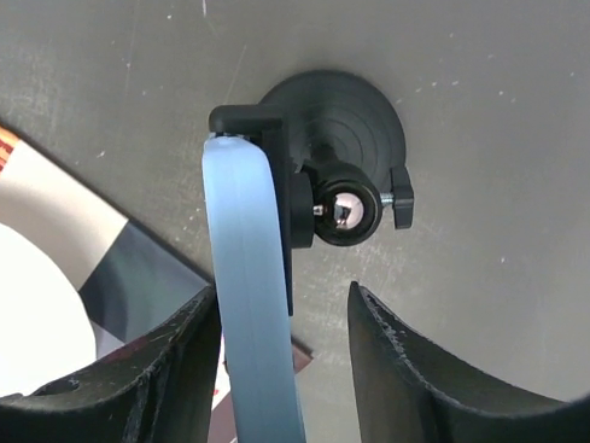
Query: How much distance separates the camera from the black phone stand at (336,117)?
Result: I'd say 31.4 centimetres.
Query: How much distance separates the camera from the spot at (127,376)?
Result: I'd say 7.9 centimetres.
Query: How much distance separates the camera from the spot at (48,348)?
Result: I'd say 35.3 centimetres.
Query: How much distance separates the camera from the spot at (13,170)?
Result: I'd say 33.7 centimetres.
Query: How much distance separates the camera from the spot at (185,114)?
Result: I'd say 33.0 centimetres.
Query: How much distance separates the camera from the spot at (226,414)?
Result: I'd say 39.0 centimetres.
